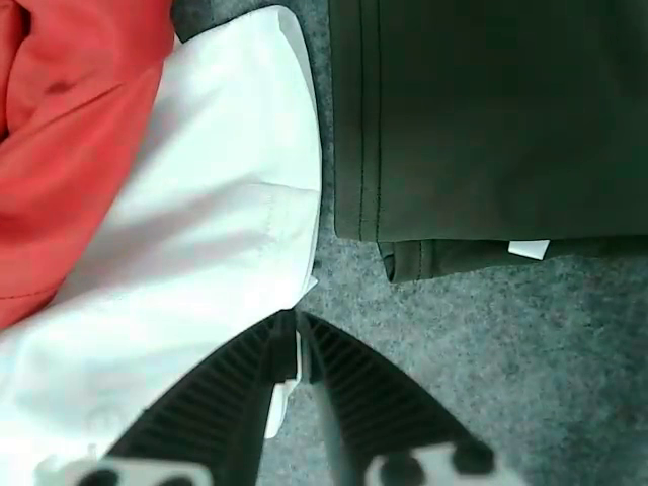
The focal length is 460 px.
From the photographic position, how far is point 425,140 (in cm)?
19.1

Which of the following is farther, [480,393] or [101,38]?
[480,393]

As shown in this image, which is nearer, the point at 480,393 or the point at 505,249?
the point at 505,249

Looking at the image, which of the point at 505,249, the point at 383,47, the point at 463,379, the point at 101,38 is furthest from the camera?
the point at 463,379

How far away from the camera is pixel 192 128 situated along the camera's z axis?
189mm

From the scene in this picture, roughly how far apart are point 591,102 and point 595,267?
7.2cm

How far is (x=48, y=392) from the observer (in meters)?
0.16

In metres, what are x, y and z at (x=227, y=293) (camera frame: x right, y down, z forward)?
(-0.036, 0.019, 0.173)

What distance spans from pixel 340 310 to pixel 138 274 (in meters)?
0.09

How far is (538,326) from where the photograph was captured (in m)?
0.22

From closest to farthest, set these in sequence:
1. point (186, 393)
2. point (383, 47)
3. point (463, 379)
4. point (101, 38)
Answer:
point (186, 393) < point (101, 38) < point (383, 47) < point (463, 379)

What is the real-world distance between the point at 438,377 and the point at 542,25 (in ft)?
0.53

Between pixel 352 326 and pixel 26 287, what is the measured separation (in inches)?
5.30

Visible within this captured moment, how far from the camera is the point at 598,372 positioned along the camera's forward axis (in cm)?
22.1

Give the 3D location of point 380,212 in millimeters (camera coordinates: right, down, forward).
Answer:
(25, -14, 200)

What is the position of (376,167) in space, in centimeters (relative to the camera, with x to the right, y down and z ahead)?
(2.3, -3.3, 19.7)

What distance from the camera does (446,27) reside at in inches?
7.09

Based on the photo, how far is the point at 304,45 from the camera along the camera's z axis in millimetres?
180

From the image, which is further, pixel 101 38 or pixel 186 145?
pixel 186 145

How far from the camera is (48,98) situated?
147mm

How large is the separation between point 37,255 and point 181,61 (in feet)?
0.29

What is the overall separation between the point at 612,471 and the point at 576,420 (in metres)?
0.04

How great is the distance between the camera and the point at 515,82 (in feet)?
0.60
